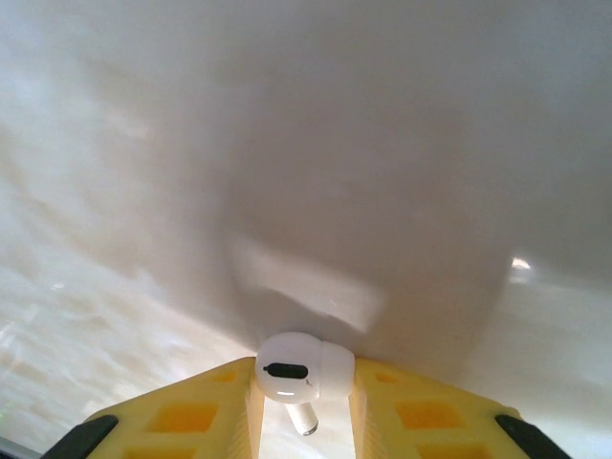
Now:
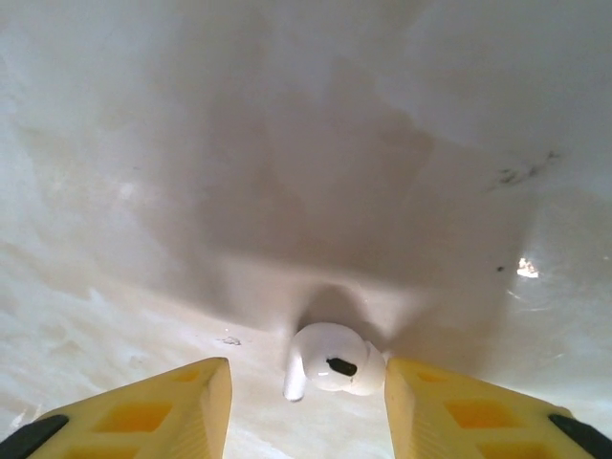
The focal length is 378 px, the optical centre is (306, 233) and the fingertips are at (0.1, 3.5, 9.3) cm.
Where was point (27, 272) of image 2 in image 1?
[60, 237]
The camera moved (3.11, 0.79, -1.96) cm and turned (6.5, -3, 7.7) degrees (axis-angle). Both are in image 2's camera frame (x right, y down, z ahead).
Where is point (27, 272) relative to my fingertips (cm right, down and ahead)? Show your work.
Match in image 1: (60, 237)
Lens distortion: small
Corrected for the turn = (60, 237) rotated by (-6.5, 3, -7.7) degrees = (90, 310)
Parallax in x = 90 − 27 = 63 px
Pixels from centre = 90 − 306 = -216 px
Depth = (focal length × move right − pixels from centre × move ahead) / parallax = (378 × 3.11 − (-216) × (-1.96)) / 63 = (1175.58 − 423.36) / 63 = 752.22 / 63 = 11.9 cm
Right of the camera = (x − centre x) × depth / focal length = (27 − 306) × 11.9 / 378 = -8.8 cm
Down from the camera = (y − centre y) × depth / focal length = (272 − 233) × 11.9 / 378 = 1.2 cm
From the fingertips = (right, down, depth) − fingertips = (-8.8, 1.2, 11.9) − (0.1, 3.5, 9.3) = (-8.9, -2.3, 2.6) cm
If I closed now, would that point be between the fingertips? no
